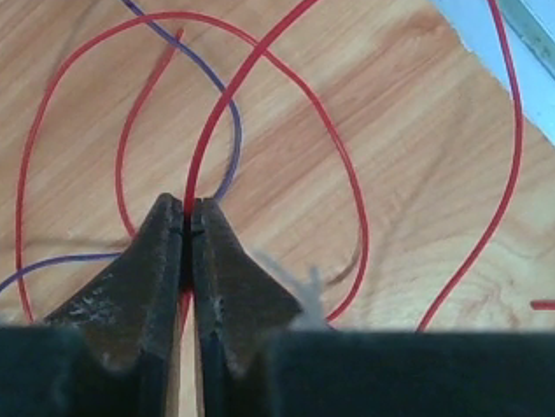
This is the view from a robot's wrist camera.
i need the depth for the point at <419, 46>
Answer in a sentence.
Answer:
The distance between the lens and the point at <419, 46> is 0.22 metres.
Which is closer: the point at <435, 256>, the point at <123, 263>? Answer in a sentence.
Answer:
Of the point at <435, 256> and the point at <123, 263>, the one in front from the camera's view is the point at <123, 263>.
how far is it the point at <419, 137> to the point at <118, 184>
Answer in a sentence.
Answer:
The straight-line distance between the point at <419, 137> and the point at <118, 184> is 0.10 metres.
